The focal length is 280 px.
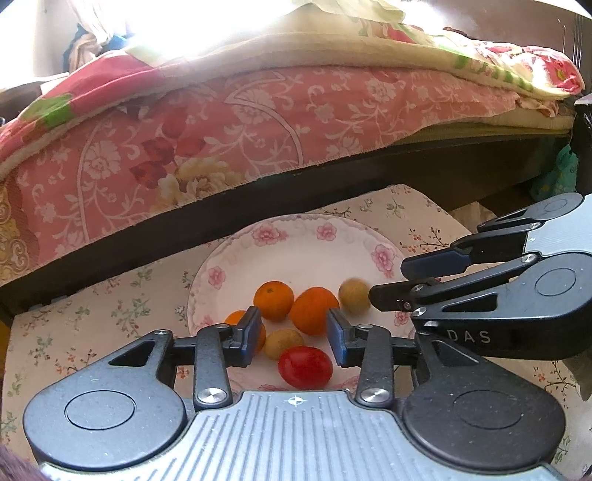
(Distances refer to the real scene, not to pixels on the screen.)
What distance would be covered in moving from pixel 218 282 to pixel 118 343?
11.5cm

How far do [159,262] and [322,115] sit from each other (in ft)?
0.789

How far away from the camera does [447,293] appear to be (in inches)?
4.44

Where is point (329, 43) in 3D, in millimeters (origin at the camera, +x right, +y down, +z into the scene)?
(39, -235, 249)

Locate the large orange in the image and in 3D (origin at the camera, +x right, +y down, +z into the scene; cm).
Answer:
[313,310], at (1.3, 4.3, 19.3)

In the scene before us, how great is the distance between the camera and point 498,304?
3.05 inches

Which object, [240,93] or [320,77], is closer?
[240,93]

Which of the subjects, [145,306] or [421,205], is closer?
[145,306]

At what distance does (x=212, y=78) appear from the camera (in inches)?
9.02

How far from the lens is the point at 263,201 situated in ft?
0.975

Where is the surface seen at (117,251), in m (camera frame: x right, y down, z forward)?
(-0.191, 0.002, 0.253)

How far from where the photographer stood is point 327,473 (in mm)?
38

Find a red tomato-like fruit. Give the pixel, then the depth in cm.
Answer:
[305, 367], 15.8 cm

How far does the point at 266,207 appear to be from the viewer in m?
0.303

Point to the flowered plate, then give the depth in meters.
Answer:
(296, 241), 0.268 meters

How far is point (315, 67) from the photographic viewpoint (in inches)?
10.59

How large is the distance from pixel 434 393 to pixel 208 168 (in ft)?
0.856

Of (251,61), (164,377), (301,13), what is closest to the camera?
(164,377)

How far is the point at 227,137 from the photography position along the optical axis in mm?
253

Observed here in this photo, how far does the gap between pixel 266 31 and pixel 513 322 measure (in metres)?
0.326
